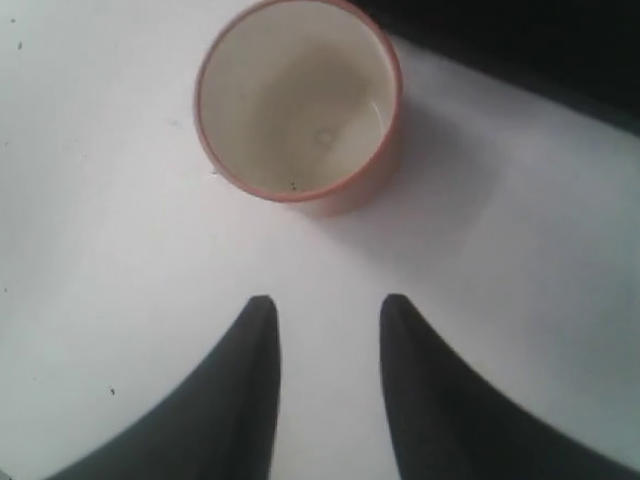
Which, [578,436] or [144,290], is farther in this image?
[144,290]

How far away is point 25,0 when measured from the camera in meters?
0.346

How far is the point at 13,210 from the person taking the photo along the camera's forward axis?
33.5 cm

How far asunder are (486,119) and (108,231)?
23.1cm

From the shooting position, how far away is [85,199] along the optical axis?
328mm

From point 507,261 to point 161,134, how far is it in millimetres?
214

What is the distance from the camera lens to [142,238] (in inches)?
12.63

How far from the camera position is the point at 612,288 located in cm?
28.0

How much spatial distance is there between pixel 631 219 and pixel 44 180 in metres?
0.339

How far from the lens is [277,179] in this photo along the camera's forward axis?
285mm

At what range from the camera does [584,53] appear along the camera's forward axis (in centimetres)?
28.4

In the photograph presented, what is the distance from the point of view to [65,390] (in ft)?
1.051

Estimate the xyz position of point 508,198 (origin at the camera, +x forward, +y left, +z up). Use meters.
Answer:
(0.292, -0.103, 0.023)

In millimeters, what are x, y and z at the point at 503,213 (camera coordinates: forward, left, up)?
(292, -100, 14)

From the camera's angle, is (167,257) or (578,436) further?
(167,257)

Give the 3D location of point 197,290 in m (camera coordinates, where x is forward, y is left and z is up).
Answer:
(0.313, 0.071, -0.030)

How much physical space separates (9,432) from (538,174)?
33.9 cm

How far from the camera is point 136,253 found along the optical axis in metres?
0.320

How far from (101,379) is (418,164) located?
0.222 meters

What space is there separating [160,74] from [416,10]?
0.520ft
